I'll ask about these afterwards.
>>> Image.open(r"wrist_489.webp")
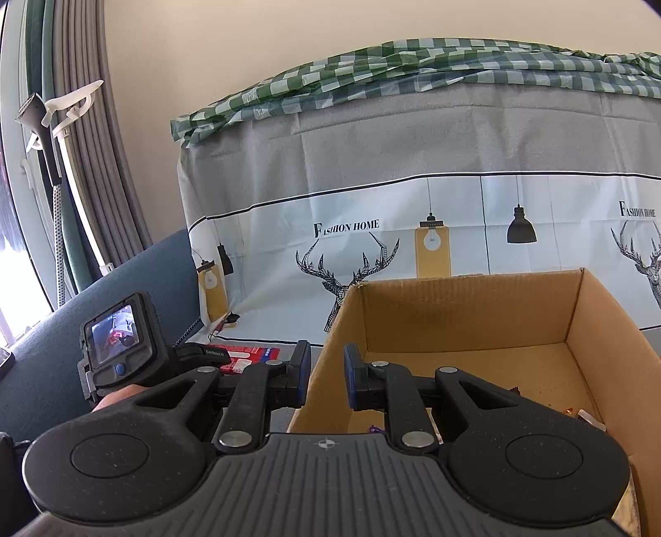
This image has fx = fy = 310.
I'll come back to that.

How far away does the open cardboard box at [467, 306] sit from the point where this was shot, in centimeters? 31.3
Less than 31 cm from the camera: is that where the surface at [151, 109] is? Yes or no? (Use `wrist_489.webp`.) no
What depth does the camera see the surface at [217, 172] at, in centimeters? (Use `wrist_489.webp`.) 58.8
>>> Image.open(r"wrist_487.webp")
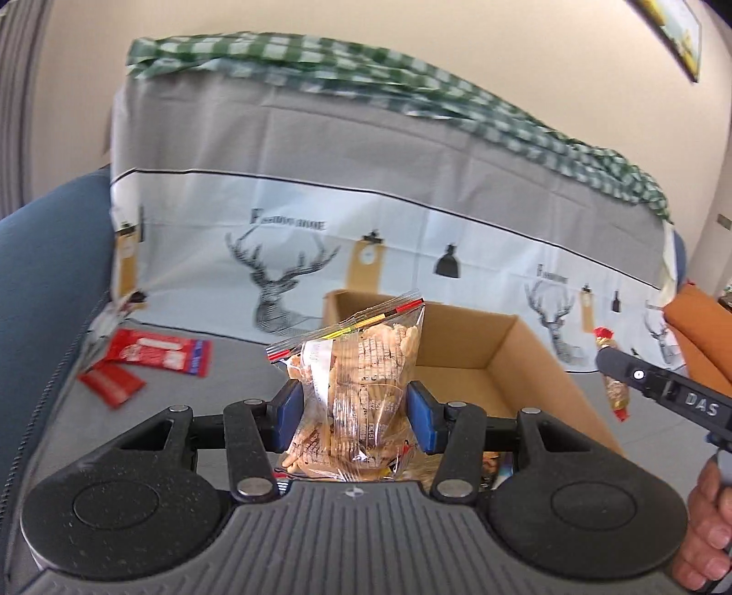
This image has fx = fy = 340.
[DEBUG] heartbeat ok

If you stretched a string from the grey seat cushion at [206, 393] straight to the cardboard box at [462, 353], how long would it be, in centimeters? 34.7
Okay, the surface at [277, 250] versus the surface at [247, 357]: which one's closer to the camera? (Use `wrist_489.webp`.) surface at [247, 357]
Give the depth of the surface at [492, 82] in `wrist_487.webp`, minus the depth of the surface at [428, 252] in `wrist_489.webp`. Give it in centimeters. 16.4
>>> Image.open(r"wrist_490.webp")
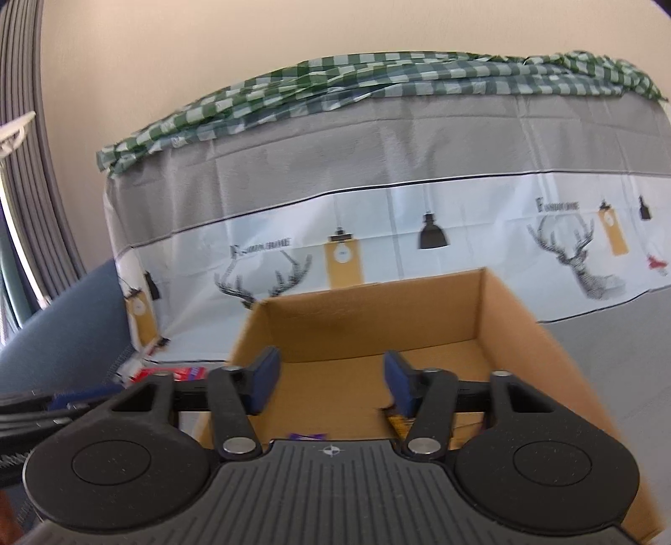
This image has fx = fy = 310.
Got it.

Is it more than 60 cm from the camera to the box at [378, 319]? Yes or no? no
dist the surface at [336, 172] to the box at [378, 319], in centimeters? 30.2
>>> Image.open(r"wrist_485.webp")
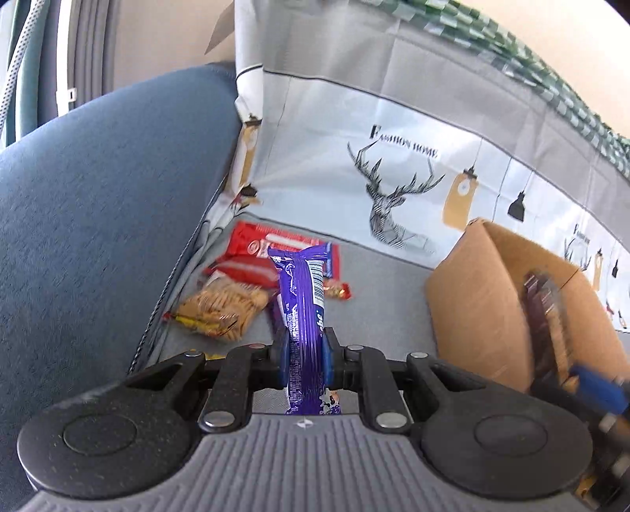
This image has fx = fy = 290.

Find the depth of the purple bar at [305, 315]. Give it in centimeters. 14.3
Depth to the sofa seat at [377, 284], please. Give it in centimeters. 37.6
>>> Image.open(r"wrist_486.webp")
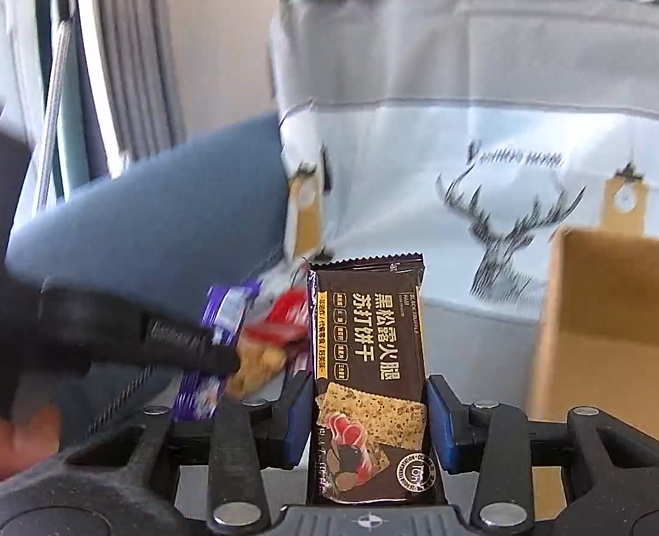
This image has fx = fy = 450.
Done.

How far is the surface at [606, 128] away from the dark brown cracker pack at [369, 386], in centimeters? 51.0
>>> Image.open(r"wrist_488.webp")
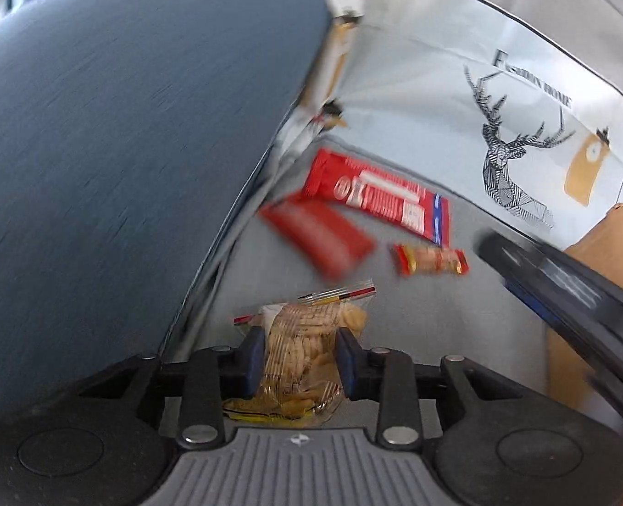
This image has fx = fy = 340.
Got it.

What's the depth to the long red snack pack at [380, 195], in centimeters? 29.2
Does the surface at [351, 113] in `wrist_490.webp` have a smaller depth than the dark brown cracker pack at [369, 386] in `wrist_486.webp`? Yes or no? no
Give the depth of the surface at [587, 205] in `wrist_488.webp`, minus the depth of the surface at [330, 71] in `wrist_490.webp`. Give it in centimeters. -11.6
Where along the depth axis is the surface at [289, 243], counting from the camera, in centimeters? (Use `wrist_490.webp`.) 55.1
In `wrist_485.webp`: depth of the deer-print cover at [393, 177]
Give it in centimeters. 47.6
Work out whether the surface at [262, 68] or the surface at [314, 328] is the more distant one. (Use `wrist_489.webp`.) surface at [262, 68]
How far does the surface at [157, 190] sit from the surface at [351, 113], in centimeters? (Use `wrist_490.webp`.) 42.1
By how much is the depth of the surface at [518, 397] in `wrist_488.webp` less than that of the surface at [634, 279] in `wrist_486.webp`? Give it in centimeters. 24.4
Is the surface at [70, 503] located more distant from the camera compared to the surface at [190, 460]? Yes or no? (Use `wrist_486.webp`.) no
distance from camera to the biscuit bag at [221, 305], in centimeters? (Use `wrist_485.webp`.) 24.4
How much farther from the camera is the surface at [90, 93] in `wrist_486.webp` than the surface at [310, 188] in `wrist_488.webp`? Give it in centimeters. 43.6
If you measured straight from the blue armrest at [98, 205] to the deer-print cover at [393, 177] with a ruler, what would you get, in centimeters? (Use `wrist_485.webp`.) 44.8
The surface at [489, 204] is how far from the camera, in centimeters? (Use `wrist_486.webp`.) 52.3
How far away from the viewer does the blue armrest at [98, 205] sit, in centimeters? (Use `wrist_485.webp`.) 14.3
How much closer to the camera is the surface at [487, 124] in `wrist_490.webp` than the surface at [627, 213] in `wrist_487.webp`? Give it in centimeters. 25.3
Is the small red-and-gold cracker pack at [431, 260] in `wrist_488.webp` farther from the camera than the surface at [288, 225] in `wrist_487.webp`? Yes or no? no
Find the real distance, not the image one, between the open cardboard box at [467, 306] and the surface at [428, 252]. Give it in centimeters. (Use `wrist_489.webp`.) 20.4
